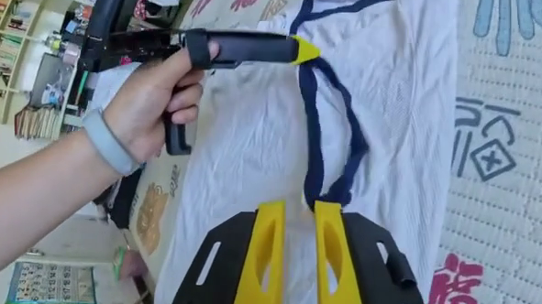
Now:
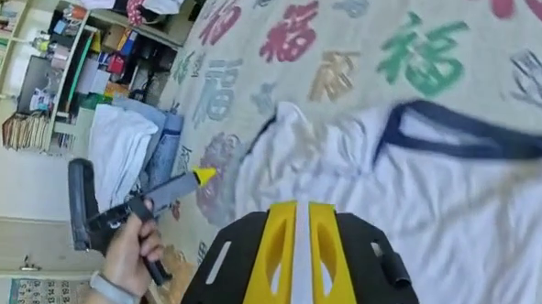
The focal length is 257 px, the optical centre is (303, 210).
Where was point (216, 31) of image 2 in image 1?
[203, 4]
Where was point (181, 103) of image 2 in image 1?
hidden
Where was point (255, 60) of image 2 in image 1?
[227, 13]
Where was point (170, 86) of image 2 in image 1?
hidden
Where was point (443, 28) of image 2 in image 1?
out of view
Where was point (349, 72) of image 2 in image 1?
out of view
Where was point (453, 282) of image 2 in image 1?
[357, 98]
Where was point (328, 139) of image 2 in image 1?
hidden
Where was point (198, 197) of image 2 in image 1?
hidden
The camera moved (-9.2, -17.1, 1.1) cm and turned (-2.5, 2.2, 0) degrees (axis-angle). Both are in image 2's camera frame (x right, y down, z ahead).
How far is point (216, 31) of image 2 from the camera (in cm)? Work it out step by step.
In image 1: (203, 4)
Lens distortion: too large to triangulate
Estimated depth ≈ 49.0 cm
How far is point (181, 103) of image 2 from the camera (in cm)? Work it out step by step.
In image 1: hidden, so can't triangulate
Estimated depth ≈ 55.7 cm
